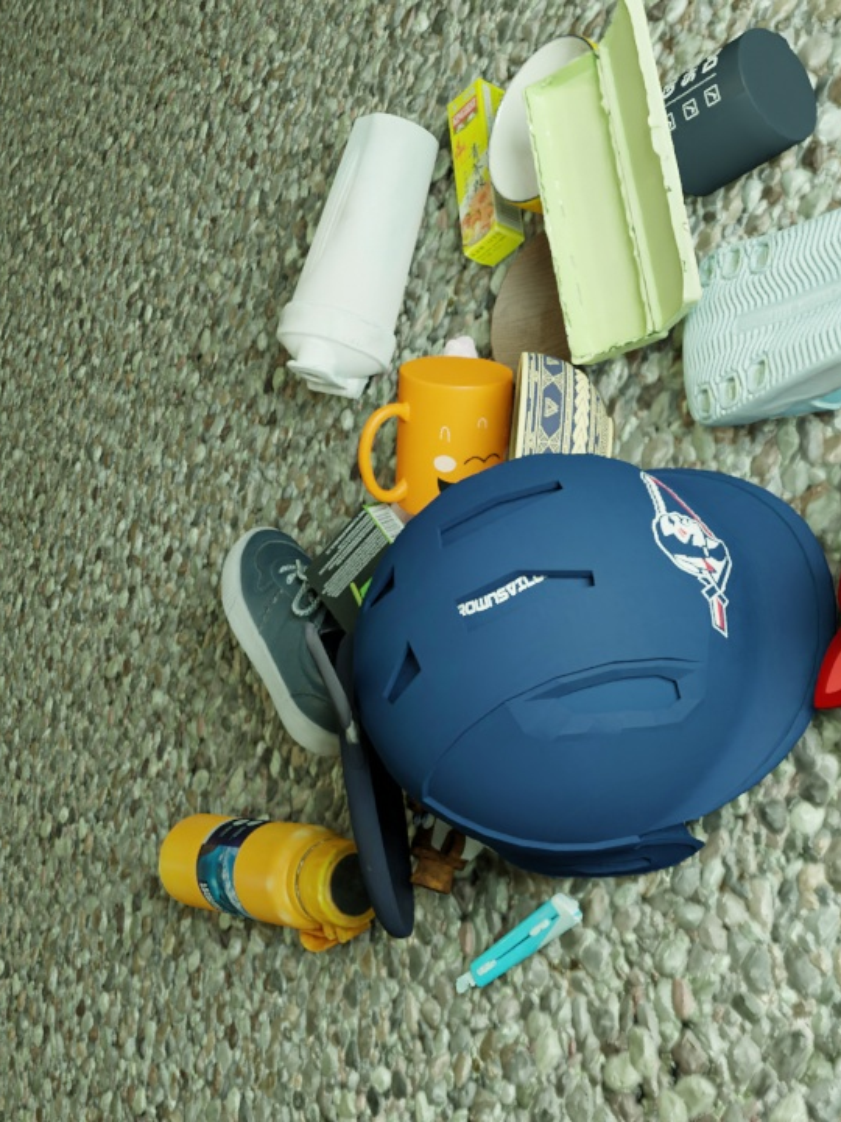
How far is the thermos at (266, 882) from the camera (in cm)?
109.1
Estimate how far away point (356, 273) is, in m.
1.110
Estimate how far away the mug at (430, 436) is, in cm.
97.7
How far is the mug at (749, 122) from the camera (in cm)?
86.9
